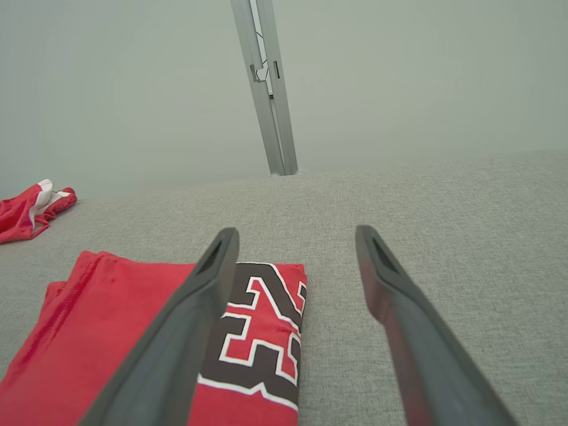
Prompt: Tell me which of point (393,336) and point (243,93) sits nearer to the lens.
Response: Point (393,336).

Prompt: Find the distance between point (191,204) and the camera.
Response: 40.8 cm.

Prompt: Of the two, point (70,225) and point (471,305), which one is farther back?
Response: Point (70,225).

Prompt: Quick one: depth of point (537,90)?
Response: 57.9 cm.

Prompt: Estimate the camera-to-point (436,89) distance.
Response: 60.8 cm.

